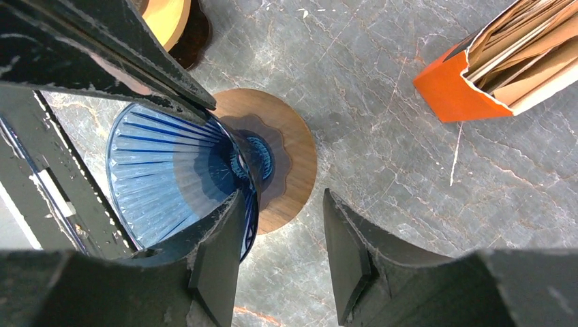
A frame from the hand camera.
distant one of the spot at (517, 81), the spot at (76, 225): spot at (76, 225)
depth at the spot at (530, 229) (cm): 31
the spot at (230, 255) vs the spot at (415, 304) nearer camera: spot at (415, 304)
